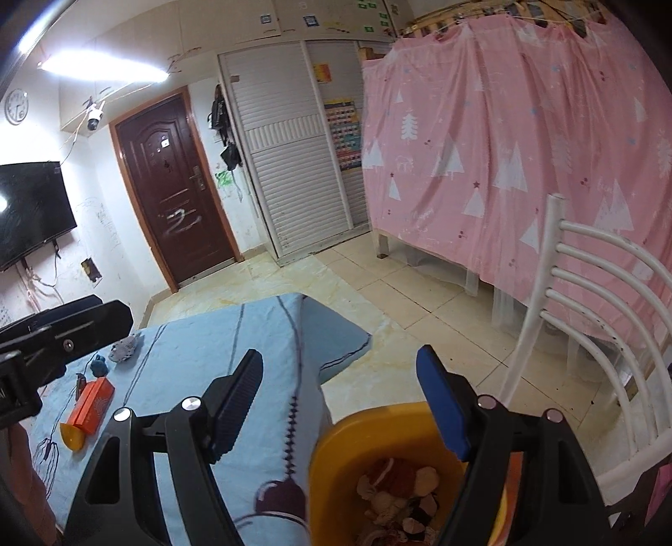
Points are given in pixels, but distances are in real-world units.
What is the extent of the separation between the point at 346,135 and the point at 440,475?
246.2 cm

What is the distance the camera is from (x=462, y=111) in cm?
92.2

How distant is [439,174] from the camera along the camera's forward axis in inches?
46.91

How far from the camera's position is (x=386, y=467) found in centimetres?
32.9

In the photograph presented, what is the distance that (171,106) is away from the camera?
5.559ft

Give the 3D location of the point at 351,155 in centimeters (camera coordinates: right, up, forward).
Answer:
(13.3, 122.9, 219.3)

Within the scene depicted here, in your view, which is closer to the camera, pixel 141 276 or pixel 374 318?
pixel 374 318

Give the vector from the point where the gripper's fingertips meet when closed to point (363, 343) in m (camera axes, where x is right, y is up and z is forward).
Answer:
(0.049, -0.073, 0.356)

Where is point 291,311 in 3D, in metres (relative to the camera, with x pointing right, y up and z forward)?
(-0.058, -0.031, 0.323)

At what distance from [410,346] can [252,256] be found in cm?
207.8

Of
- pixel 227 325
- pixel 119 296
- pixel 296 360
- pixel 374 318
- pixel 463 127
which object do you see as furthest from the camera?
pixel 119 296

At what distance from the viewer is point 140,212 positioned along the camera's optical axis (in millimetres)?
1957

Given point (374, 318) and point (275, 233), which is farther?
point (275, 233)

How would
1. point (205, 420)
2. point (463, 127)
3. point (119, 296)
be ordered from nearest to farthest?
point (205, 420) < point (463, 127) < point (119, 296)

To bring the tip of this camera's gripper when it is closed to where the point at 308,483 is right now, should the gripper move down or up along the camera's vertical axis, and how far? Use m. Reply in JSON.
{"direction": "down", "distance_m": 0.114}

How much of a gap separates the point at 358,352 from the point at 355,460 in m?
0.204

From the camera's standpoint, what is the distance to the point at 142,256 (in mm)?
2137

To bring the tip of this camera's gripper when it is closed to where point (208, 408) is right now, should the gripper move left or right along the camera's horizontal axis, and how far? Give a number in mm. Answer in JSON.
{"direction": "left", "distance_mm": 45}

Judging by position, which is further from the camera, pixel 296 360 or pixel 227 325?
pixel 227 325

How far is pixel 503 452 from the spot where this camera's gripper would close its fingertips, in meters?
0.092

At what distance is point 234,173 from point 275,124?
76.9 centimetres

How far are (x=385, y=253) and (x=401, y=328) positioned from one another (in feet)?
2.809

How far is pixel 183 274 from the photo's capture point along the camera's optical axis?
97.19 inches

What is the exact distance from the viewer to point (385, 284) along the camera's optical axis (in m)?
1.690

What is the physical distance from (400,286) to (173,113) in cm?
267.3

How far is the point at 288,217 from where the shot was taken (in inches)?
84.59

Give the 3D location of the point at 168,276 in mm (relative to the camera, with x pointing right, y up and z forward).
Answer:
(-1818, 108, 2343)
